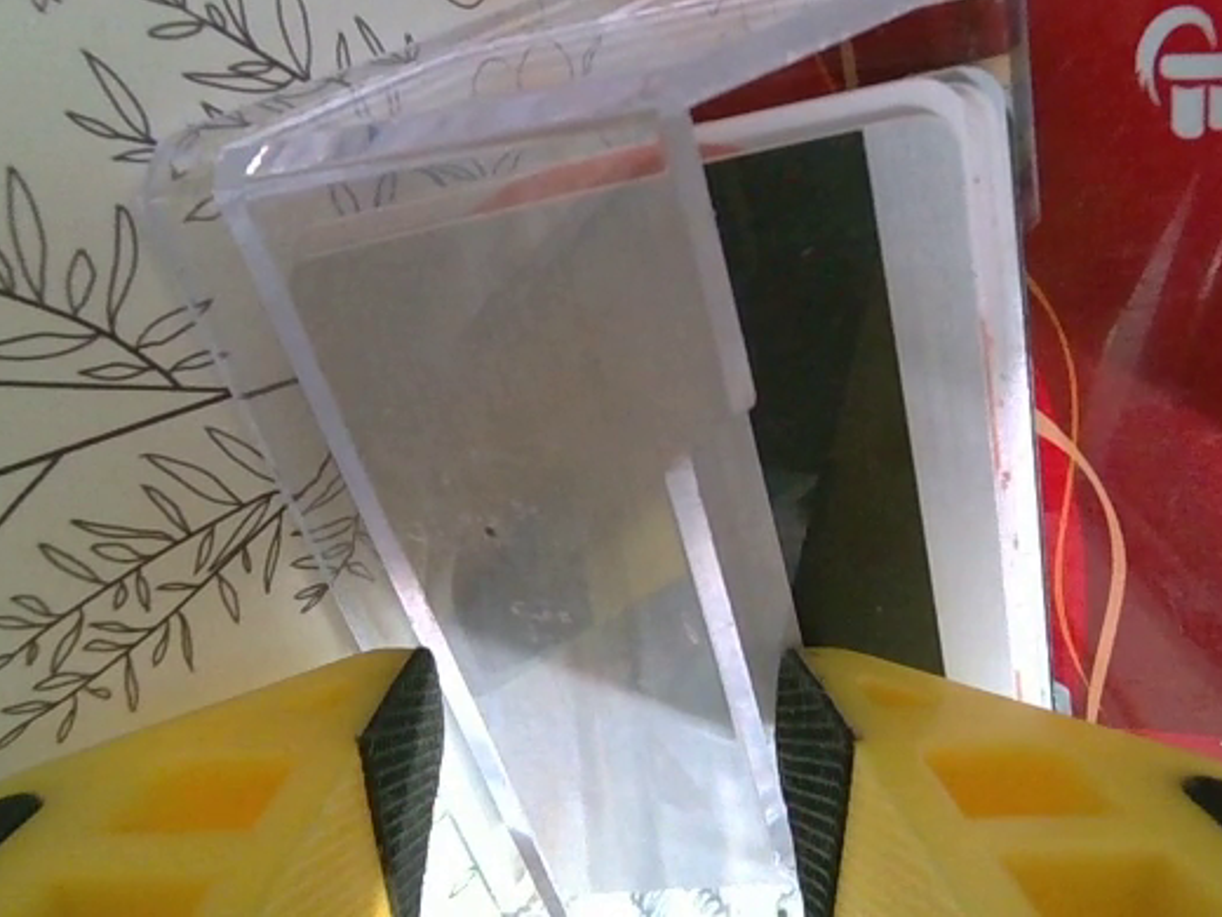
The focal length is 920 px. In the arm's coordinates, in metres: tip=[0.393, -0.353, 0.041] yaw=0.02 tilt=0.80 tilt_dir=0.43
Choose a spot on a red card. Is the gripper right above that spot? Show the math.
Red card: at (1180, 377)
Spot straight below the gripper: (606, 689)
Error right in the image ≈ 0.033 m
Error up in the image ≈ 0.033 m
Image right, in the arm's axes = (cos(yaw), sin(yaw)) = (cos(0.02), sin(0.02)) = (1.000, 0.020)
Image up, in the arm's axes = (-sin(yaw), cos(yaw)) = (-0.020, 1.000)
Move = error right * image right + error up * image up = 0.033 * (1.000, 0.020) + 0.033 * (-0.020, 1.000) = (0.032, 0.034) m
Target = tip + move = (0.393, -0.353) + (0.032, 0.034) = (0.425, -0.319) m
Length of the move = sqrt(0.032^2 + 0.034^2) = 0.047 m
Lined up (within 0.02 m)? 0.047 >= 0.02, so no
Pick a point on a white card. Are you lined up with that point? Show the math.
White card: at (969, 377)
Spot straight below the gripper: (606, 689)
Error right in the image ≈ 0.009 m
Error up in the image ≈ 0.036 m
Image right, in the arm's axes = (cos(yaw), sin(yaw)) = (cos(0.02), sin(0.02)) = (1.000, 0.020)
Image up, in the arm's axes = (-sin(yaw), cos(yaw)) = (-0.020, 1.000)
Move = error right * image right + error up * image up = 0.009 * (1.000, 0.020) + 0.036 * (-0.020, 1.000) = (0.008, 0.036) m
Target = tip + move = (0.393, -0.353) + (0.008, 0.036) = (0.401, -0.317) m
Length of the move = sqrt(0.008^2 + 0.036^2) = 0.037 m
Lined up (within 0.02 m)? 0.037 >= 0.02, so no
